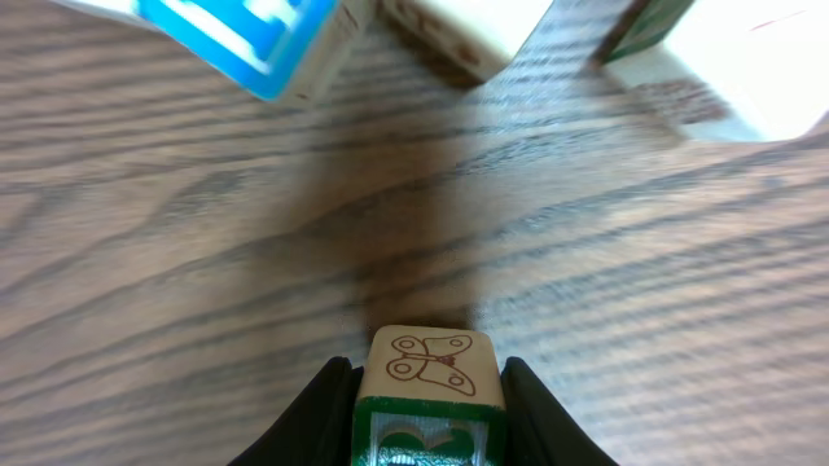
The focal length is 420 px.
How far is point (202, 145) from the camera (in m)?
0.111
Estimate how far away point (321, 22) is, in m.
0.075
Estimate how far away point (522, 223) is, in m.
0.112
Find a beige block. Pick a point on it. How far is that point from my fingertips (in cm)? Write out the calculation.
Where the fingertips would meet: pixel (411, 382), depth ~ 9.5 cm
Beige block: pixel (433, 364), depth ~ 9.1 cm
Ahead = object depth - fingertip depth = 9.1 - 9.5 = -0.4 cm
Right of the fingertips ~ 0.5 cm
Down from the fingertips ~ -0.5 cm
Straight-line distance = sqrt(ahead**2 + right**2 + down**2) = sqrt((-0.4)**2 + 0.5**2 + (-0.5)**2) = 0.8 cm
